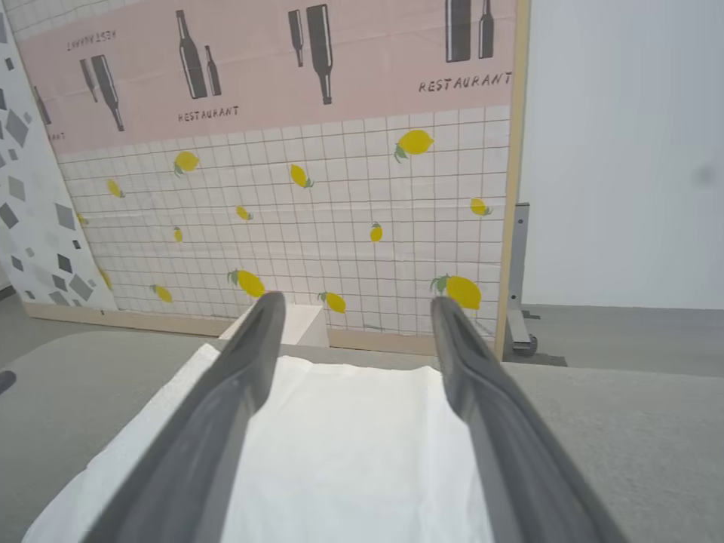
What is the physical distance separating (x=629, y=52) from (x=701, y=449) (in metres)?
0.76

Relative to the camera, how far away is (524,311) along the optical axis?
1.00 m

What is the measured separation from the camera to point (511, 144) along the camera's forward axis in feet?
2.30

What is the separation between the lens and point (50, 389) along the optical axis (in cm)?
42.5

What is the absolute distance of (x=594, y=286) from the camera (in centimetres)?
93.0

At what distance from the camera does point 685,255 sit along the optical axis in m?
0.85

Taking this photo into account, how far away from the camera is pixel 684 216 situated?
0.82 metres

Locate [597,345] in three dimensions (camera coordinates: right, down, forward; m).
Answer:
(0.579, 0.184, 0.933)

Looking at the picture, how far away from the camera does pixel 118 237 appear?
1.06m

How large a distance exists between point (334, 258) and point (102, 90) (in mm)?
710

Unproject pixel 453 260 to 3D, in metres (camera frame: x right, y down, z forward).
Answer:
(0.199, -0.023, 0.822)

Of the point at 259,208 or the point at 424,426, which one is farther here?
the point at 259,208

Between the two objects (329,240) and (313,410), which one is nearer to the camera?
(313,410)

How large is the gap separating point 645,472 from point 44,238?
5.049 feet

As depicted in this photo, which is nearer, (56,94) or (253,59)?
(253,59)

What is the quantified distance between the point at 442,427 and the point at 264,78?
2.459 ft

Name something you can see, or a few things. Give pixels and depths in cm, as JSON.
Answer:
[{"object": "white cloth", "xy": [351, 437], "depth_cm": 31.7}]

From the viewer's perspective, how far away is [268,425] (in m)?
0.34
